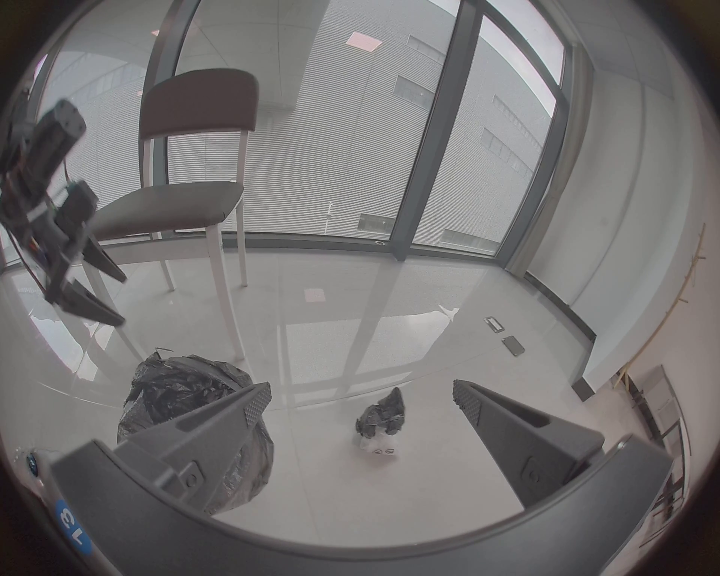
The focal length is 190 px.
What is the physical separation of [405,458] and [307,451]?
25.3cm

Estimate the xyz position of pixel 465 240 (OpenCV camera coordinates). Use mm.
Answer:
(977, -448, 1652)

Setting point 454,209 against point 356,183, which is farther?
point 454,209

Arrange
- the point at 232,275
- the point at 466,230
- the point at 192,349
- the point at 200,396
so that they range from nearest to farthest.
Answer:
the point at 200,396 < the point at 192,349 < the point at 232,275 < the point at 466,230

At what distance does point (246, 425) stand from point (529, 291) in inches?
94.43

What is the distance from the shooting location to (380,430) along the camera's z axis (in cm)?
38.4

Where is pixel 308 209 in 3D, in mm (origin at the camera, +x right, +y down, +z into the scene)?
(-312, -467, 1090)

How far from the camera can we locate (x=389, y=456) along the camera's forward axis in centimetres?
40.3

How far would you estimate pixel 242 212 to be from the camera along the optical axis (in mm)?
597

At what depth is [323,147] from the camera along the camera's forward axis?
899 millimetres

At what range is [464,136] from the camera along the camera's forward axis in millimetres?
1030

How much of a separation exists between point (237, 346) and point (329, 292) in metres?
0.477

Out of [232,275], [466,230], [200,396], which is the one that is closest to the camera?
[200,396]

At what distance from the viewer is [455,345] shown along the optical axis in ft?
2.613

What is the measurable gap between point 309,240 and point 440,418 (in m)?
1.080

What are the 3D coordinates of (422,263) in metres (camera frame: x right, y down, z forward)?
(0.457, -0.184, 1.398)

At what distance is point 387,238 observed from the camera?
1.397m

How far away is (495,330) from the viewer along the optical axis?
0.952m

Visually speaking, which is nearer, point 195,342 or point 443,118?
point 195,342

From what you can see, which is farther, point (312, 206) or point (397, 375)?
point (312, 206)

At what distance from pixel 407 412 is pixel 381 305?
48.3 centimetres

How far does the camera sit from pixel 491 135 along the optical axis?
3.493ft

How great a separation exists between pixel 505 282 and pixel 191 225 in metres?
2.168
